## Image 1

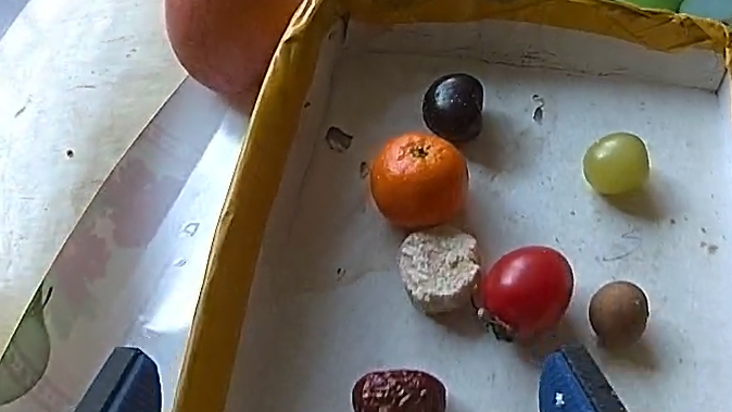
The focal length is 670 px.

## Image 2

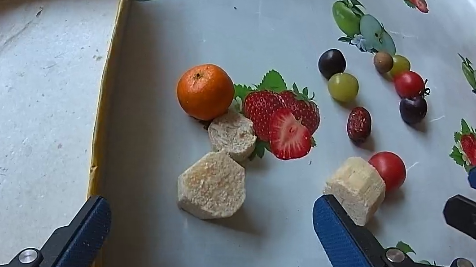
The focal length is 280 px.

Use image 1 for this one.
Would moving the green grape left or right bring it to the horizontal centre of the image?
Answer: left
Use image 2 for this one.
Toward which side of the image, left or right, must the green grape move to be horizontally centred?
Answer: left
